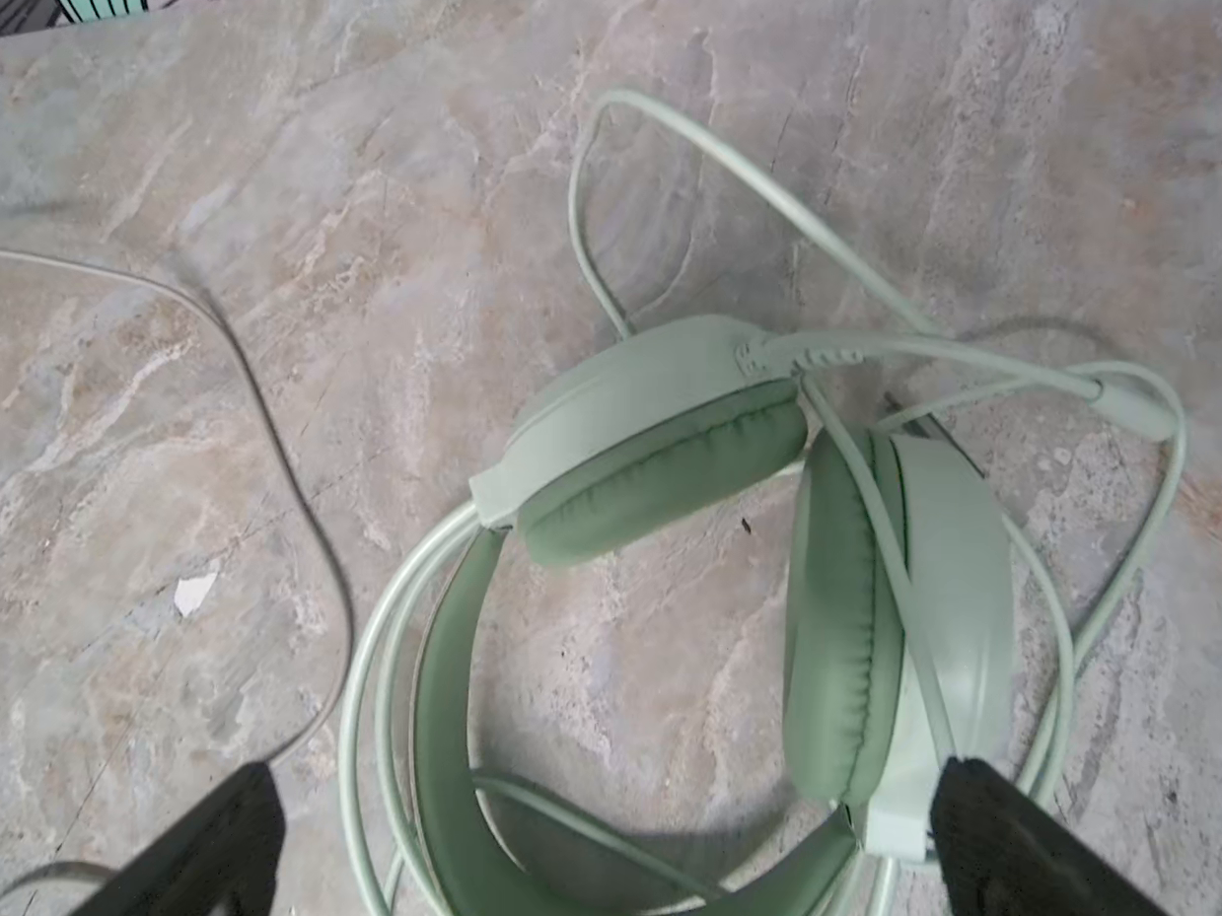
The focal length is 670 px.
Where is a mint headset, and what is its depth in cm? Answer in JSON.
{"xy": [669, 420], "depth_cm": 18.1}
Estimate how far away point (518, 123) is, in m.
0.33
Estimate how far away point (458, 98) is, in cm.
34.2
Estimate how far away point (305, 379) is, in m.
0.31
